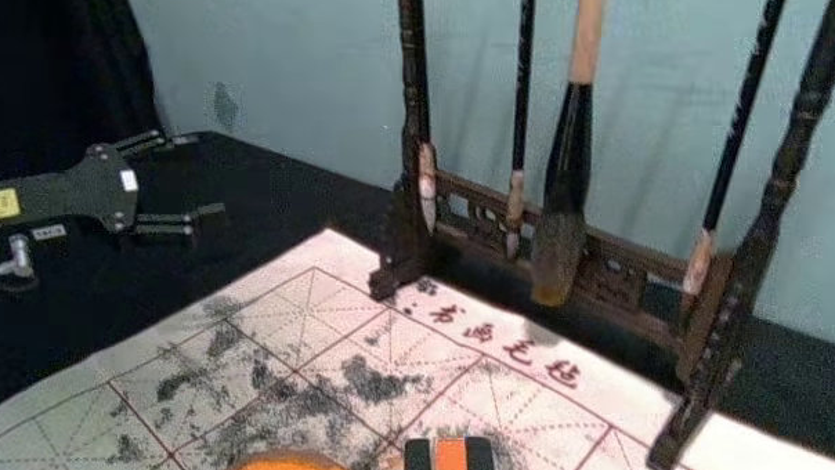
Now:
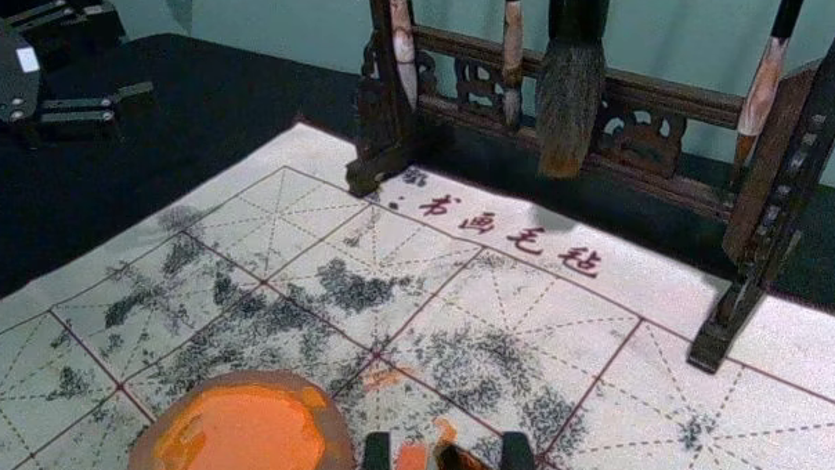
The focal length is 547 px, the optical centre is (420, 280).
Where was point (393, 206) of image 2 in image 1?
[407, 311]
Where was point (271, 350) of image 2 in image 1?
[301, 432]
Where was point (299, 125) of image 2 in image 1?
[328, 230]
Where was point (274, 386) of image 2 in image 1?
[305, 464]
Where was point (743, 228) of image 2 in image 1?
[689, 361]
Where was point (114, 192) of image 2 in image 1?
[163, 278]
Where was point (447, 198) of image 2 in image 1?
[453, 308]
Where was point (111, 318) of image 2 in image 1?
[162, 393]
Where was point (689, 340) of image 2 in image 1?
[648, 447]
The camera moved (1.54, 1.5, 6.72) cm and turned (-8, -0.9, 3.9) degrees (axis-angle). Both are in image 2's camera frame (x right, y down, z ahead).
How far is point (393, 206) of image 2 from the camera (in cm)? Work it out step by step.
In image 1: (407, 311)
Lens distortion: small
Without the rotation = (407, 311) rotated by (8, 0.9, -3.9) degrees = (415, 235)
Shift in y = 235 - 206 = 29 px
Pixels from centre = 235 - 280 = -45 px
Depth = (focal length * move down - pixels from centre * move ahead) / shift = (547 * 1.5 - (-45) * 6.72) / 29 = (820.5 - (-302.4)) / 29 = 1122.9 / 29 = 38.7 cm
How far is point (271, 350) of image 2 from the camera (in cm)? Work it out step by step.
In image 1: (301, 432)
Lens distortion: small
Without the rotation = (301, 432) rotated by (8, 0.9, -3.9) degrees = (321, 359)
Shift in x = 321 - 271 = 50 px
Pixels from centre = 321 - 420 = -99 px
Depth = (focal length * move right - pixels from centre * move ahead) / shift = (547 * 1.54 - (-99) * 6.72) / 50 = (842.38 - (-665.28)) / 50 = 1507.66 / 50 = 30.2 cm
